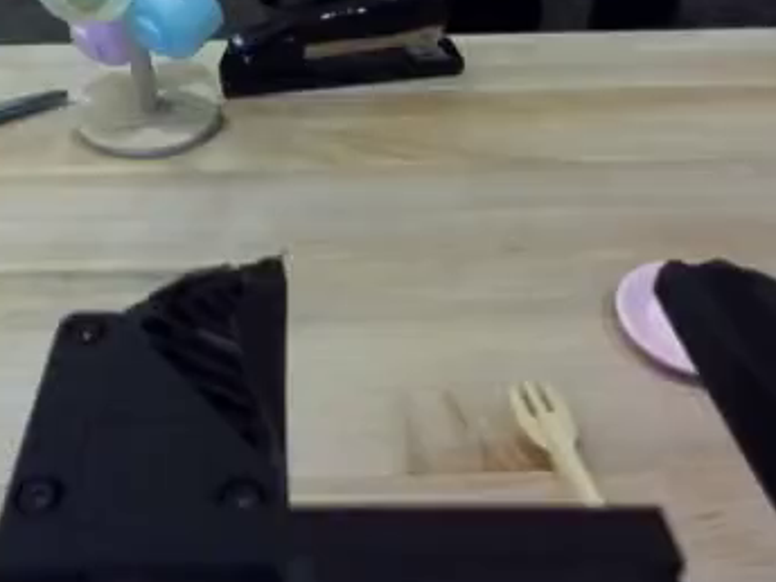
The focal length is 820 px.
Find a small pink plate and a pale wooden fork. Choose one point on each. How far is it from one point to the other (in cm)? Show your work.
Small pink plate: at (646, 341), depth ≈ 41.0 cm
Pale wooden fork: at (542, 409), depth ≈ 39.0 cm
Gap across the image ≈ 6.5 cm
Depth gap = 41.0 − 39.0 = 2.0 cm
Straight-line distance = √(gap across the image² + depth gap²) = √(6.5² + 2.0²) = 6.8 cm
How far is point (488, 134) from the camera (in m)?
0.565
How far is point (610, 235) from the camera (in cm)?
48.4
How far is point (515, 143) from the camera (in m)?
0.556
